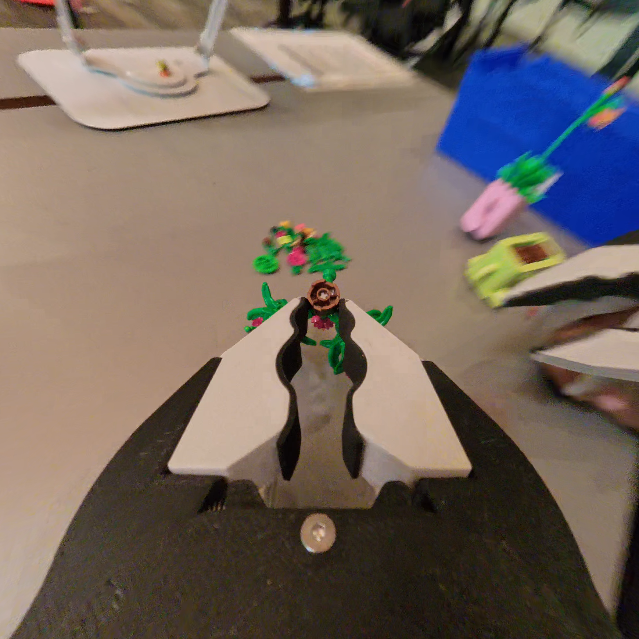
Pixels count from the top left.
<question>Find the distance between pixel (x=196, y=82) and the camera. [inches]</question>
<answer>15.2 inches</answer>
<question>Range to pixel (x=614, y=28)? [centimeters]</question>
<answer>406.7 centimeters</answer>
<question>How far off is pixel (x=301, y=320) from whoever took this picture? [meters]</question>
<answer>0.125 meters</answer>
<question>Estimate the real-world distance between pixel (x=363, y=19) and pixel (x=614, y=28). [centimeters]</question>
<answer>482.1 centimeters</answer>
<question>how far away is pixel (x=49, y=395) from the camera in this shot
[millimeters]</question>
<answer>158 millimeters</answer>
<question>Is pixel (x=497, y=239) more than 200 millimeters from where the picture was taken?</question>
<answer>yep</answer>
